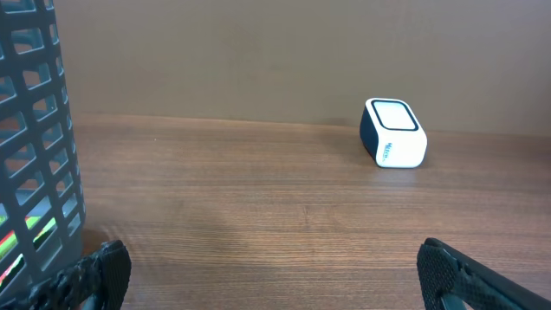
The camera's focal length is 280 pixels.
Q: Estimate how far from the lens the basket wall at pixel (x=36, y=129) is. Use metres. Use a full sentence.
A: The basket wall at pixel (x=36, y=129) is at a depth of 0.193 metres.
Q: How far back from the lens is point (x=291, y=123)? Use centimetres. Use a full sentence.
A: Point (x=291, y=123) appears at a camera distance of 62.9 centimetres.
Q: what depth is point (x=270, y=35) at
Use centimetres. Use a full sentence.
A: Point (x=270, y=35) sits 53.9 centimetres from the camera.
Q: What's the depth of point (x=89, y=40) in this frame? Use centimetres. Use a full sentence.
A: From the viewpoint of this photo, point (x=89, y=40) is 52.9 centimetres away.
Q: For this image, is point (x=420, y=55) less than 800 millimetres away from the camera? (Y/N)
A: Y
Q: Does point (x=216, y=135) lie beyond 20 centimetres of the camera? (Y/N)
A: Y
